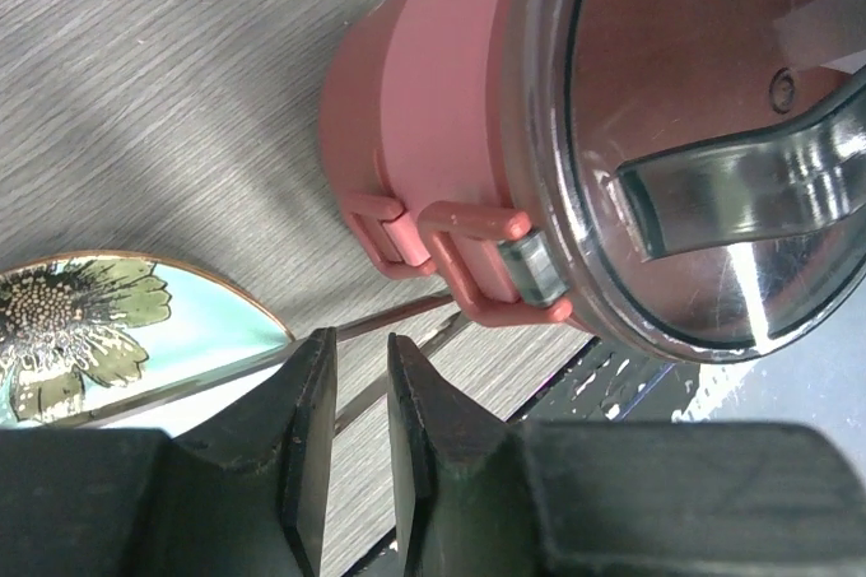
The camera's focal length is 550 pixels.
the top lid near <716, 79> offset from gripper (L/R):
8.3 cm right
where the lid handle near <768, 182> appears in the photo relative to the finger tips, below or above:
above
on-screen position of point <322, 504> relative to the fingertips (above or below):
below
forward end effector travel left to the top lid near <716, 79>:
3.3 cm
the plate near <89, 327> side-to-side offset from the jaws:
12.2 cm left
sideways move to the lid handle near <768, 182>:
7.8 cm right
